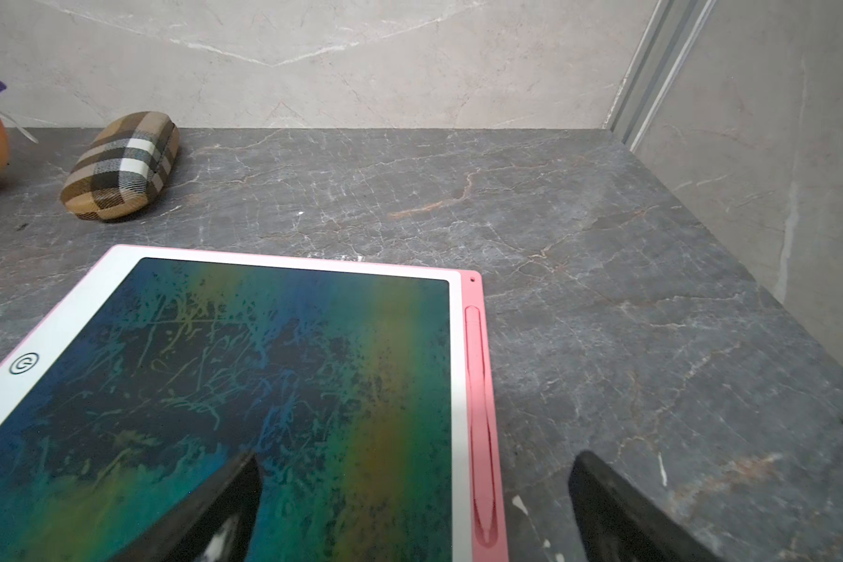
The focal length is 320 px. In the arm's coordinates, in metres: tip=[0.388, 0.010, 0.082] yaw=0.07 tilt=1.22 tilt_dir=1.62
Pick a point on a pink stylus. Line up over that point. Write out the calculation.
Pink stylus: pixel (481, 401)
Spot straight below the gripper: (419, 512)
Offset right in the picture ≈ 0.034 m
Offset up in the picture ≈ 0.049 m
Picture right, in the arm's axes = (cos(yaw), sin(yaw)) = (cos(0.07), sin(0.07)) = (0.998, 0.070)
Picture up, in the arm's axes = (-sin(yaw), cos(yaw)) = (-0.070, 0.998)
Move = offset right × picture right + offset up × picture up = 0.034 × (0.998, 0.070) + 0.049 × (-0.070, 0.998) = (0.031, 0.051) m
New position = tip + move = (0.388, 0.010) + (0.031, 0.051) = (0.419, 0.061) m
Length of the move = √(0.031² + 0.051²) = 0.060 m
Lined up already (within 0.02 m)? 0.060 ≥ 0.02, so no
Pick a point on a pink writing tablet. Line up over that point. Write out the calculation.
Pink writing tablet: pixel (277, 367)
Spot straight below the gripper: (419, 512)
Offset right in the picture ≈ -0.084 m
Offset up in the picture ≈ 0.065 m
Picture right, in the arm's axes = (cos(yaw), sin(yaw)) = (cos(0.07), sin(0.07)) = (0.998, 0.070)
Picture up, in the arm's axes = (-sin(yaw), cos(yaw)) = (-0.070, 0.998)
Move = offset right × picture right + offset up × picture up = -0.084 × (0.998, 0.070) + 0.065 × (-0.070, 0.998) = (-0.088, 0.059) m
New position = tip + move = (0.388, 0.010) + (-0.088, 0.059) = (0.300, 0.069) m
Length of the move = √((-0.088)² + 0.059²) = 0.106 m
Lined up already (within 0.02 m)? 0.106 ≥ 0.02, so no
